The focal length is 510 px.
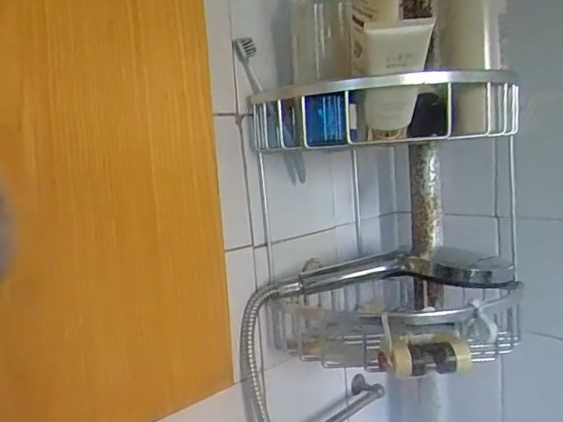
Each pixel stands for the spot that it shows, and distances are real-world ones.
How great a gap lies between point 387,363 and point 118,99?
0.343m

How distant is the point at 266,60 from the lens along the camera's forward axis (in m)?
0.581

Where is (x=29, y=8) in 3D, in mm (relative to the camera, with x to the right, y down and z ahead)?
(-187, -151, 367)

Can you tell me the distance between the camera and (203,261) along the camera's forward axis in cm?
48.3

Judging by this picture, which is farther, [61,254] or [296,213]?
[296,213]

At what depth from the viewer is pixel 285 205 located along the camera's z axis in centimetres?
60.3

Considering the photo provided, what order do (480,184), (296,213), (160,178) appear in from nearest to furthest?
(160,178) → (296,213) → (480,184)

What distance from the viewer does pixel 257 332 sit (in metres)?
0.591

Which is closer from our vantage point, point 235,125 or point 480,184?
point 235,125

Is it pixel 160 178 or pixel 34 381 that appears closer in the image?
pixel 34 381

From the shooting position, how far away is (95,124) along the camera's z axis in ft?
1.336

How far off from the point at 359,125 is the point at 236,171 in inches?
5.68

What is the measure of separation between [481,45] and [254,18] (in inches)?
9.47

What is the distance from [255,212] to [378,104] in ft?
0.585

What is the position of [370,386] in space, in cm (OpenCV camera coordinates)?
(12.0, 23.8, 69.7)

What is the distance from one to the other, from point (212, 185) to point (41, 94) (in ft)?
0.566

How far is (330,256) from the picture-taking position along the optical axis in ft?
2.242

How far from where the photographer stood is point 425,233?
657 mm

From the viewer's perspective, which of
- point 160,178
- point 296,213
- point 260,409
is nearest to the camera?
point 160,178

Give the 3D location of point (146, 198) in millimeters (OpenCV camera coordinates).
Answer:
(-119, -11, 442)

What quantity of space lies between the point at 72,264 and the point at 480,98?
1.331 ft

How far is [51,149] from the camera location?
0.383 meters

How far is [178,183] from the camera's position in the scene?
46.3 centimetres
